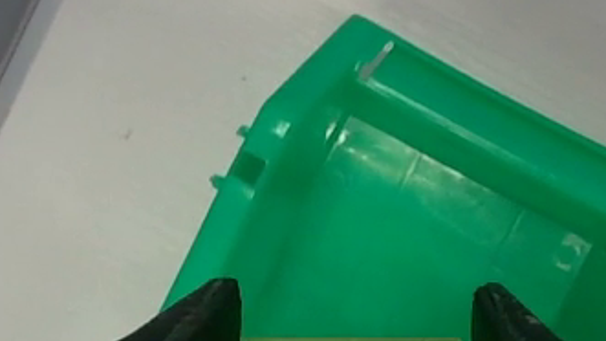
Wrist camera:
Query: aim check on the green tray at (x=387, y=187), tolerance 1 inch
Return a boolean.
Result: false
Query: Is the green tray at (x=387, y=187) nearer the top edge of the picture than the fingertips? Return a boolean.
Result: true
